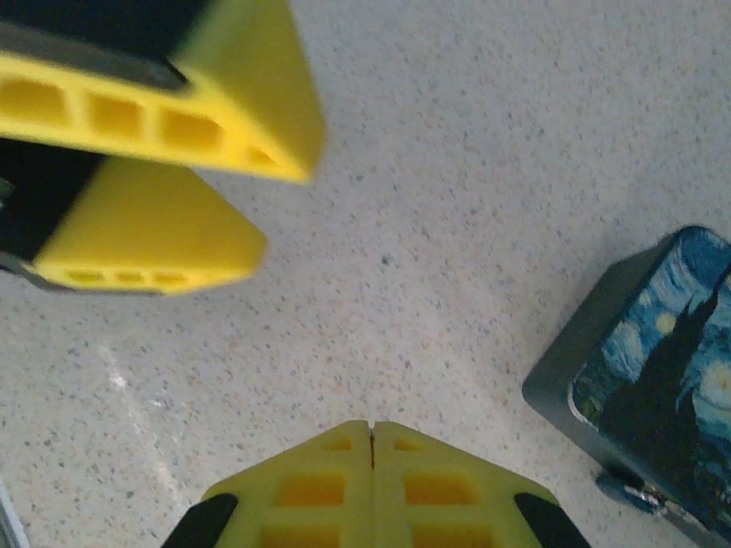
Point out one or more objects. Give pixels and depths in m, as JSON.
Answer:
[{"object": "padlock", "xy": [632, 491], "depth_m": 0.252}, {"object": "tin", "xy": [640, 367], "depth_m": 0.226}]

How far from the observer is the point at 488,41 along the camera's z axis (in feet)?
1.152

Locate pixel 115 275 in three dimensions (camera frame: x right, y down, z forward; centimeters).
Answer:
(-7.7, -0.1, 13.6)

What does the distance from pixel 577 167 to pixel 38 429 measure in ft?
1.347

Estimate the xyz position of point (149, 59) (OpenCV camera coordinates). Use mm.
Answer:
(-31, -31, 62)

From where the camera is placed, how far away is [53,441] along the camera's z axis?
0.923 feet

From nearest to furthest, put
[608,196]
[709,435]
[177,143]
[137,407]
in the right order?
[177,143]
[709,435]
[137,407]
[608,196]

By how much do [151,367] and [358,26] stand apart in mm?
297

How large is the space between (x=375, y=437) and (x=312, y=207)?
25.3 centimetres

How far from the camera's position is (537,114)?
0.338m

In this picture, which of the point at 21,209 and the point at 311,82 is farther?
the point at 21,209

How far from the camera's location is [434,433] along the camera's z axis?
0.288 meters

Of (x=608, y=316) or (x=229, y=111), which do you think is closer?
(x=229, y=111)

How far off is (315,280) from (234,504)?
24.8cm

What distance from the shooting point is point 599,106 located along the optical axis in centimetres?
34.1

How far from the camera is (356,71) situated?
343mm

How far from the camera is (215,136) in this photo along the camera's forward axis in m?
0.084

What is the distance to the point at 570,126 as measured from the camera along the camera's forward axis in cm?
33.7
